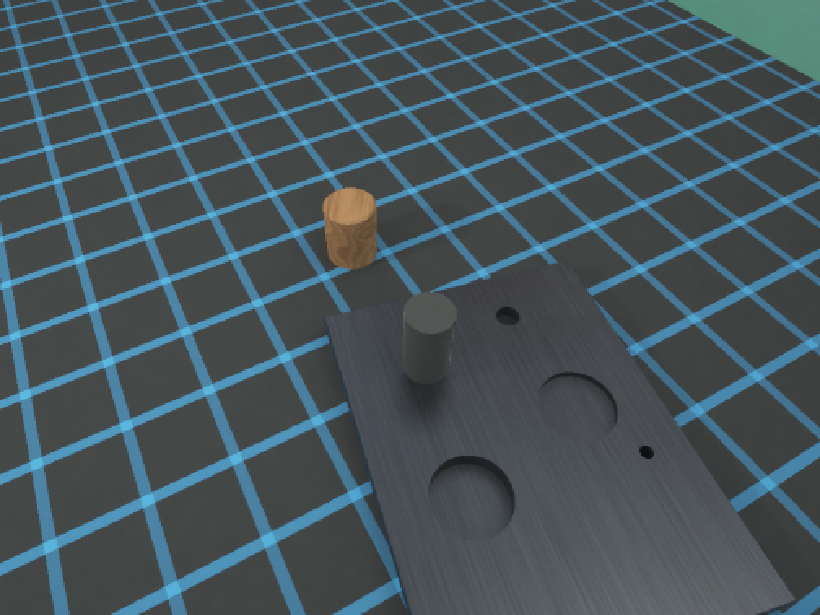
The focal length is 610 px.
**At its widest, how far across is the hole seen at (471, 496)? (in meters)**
0.037

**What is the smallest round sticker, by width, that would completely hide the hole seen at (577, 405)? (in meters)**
0.037

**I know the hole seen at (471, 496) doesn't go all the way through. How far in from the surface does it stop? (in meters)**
0.009

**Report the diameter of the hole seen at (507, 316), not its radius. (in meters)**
0.012

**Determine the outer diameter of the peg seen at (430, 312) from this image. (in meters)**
0.023

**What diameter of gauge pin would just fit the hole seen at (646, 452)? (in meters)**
0.006

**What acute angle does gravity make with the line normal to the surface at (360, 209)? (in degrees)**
1

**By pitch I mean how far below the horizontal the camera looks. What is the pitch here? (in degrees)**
52

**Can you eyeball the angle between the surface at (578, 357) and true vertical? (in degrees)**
90

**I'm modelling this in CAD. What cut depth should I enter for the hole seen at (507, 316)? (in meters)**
0.007

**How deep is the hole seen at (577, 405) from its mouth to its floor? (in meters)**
0.004

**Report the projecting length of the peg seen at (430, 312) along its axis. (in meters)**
0.042

